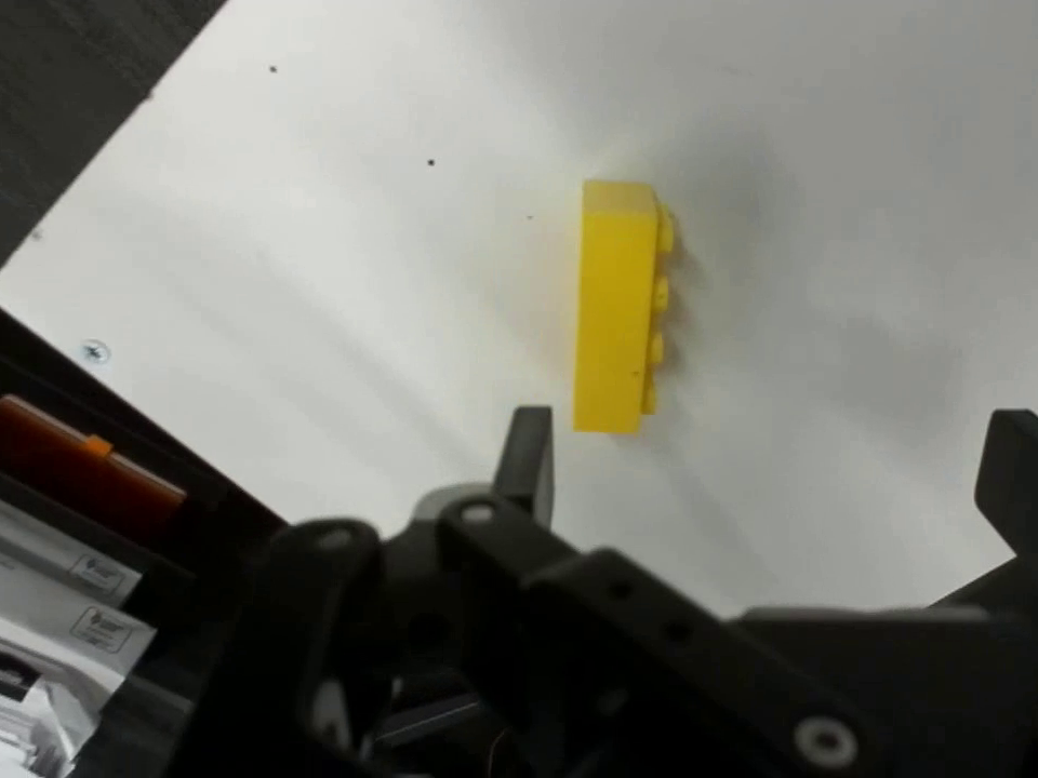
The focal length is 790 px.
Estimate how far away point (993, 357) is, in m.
0.250
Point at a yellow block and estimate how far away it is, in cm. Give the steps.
Pixel: (628, 223)
Edges: (579, 305), (663, 309)
Size in pixels = √((663 - 579)² + (309 - 305)²) = 84 px
True size ≈ 2.2 cm
Depth = focal length · true size / size in pixels = 790 · 2.2 / 84 = 20.7 cm
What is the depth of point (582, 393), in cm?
21.7
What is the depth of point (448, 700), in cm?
137.0
